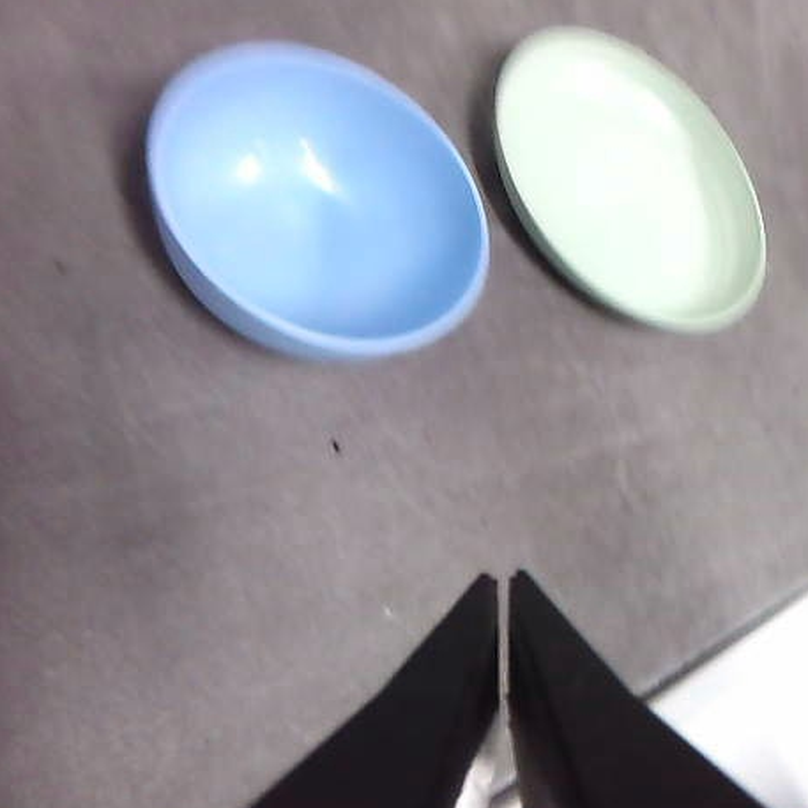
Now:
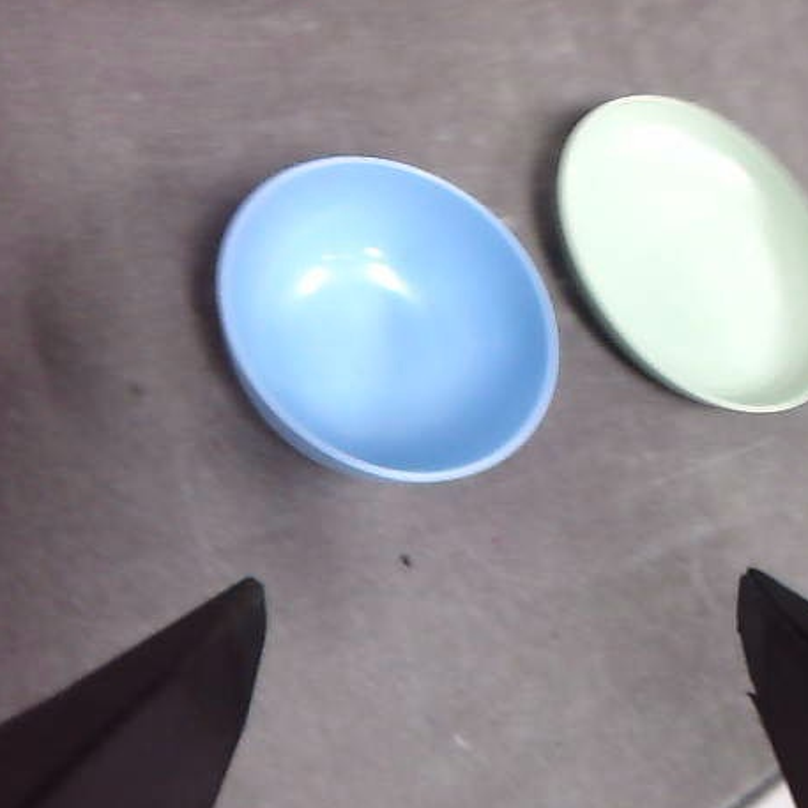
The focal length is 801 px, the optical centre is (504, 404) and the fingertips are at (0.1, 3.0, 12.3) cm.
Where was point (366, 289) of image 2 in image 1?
[300, 183]
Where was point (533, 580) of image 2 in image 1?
[463, 472]
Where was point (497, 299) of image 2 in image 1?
[430, 194]
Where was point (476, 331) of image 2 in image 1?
[409, 226]
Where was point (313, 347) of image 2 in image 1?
[245, 234]
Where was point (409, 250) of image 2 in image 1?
[343, 147]
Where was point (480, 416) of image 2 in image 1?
[412, 304]
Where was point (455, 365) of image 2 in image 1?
[388, 259]
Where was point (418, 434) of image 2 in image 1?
[349, 314]
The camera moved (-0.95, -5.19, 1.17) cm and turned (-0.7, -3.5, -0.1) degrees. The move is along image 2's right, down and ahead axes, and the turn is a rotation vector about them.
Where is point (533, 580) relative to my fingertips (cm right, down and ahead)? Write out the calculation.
Same point in image 1: (463, 472)
Lens distortion: small
Corrected for the turn = (463, 472) rotated by (0.7, 3.5, 0.1) degrees = (512, 462)
Shift in y = 462 - 580 = -118 px
Pixels from centre = 462 - 404 = 58 px
Depth = (focal length * move down - pixels from centre * move ahead) / shift = (801 * (-5.19) - 58 * 1.17) / (-118) = (-4157.19 - 67.86) / (-118) = -4225.05 / (-118) = 35.8 cm
Right of the camera = (x - centre x) * depth / focal length = (533 - 504) * 35.8 / 801 = 1.3 cm
Down from the camera = (y - centre y) * depth / focal length = (580 - 404) * 35.8 / 801 = 7.9 cm
From the fingertips = (right, down, depth) - fingertips = (1.3, 7.9, 35.8) - (0.1, 3.0, 12.3) = (1.2, 4.9, 23.5) cm
Between the fingers? no
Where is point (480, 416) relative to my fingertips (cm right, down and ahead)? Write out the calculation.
Same point in image 1: (412, 304)
Lens distortion: small
Corrected for the turn = (412, 304) rotated by (0.7, 3.5, 0.1) degrees = (461, 294)
Shift in y = 294 - 416 = -122 px
Pixels from centre = 294 - 404 = -110 px
Depth = (focal length * move down - pixels from centre * move ahead) / shift = (801 * (-5.19) - (-110) * 1.17) / (-122) = (-4157.19 - (-128.7)) / (-122) = -4028.49 / (-122) = 33.0 cm
Right of the camera = (x - centre x) * depth / focal length = (480 - 504) * 33.0 / 801 = -1.0 cm
Down from the camera = (y - centre y) * depth / focal length = (416 - 404) * 33.0 / 801 = 0.5 cm
From the fingertips = (right, down, depth) - fingertips = (-1.0, 0.5, 33.0) - (0.1, 3.0, 12.3) = (-1.1, -2.5, 20.7) cm
Between the fingers? no
